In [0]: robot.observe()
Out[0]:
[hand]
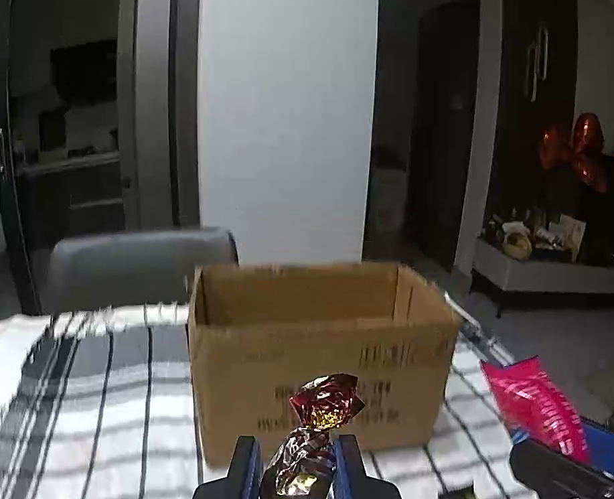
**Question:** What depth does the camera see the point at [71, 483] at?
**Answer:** 11.9 in.

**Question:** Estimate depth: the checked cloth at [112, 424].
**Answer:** 15.4 in.

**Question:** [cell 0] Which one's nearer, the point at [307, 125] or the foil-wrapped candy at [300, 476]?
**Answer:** The foil-wrapped candy at [300, 476].

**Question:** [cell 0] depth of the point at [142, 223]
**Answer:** 61.2 in.

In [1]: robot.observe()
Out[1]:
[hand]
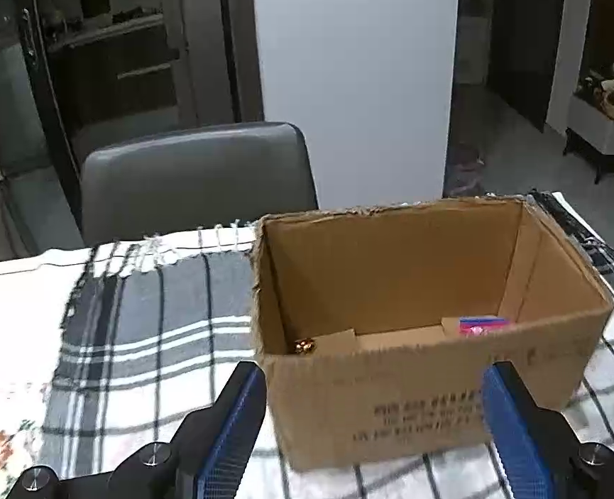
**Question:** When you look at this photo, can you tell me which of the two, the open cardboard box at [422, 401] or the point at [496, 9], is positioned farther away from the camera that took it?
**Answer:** The point at [496, 9].

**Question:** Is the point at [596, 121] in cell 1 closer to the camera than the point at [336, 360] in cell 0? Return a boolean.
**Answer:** False

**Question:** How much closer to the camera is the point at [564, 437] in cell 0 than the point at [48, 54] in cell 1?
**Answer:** 41.9 in.

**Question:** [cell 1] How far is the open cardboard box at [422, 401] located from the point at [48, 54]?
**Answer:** 60.8 in.

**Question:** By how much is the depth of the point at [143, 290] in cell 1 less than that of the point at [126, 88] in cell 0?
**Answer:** 35.1 in.

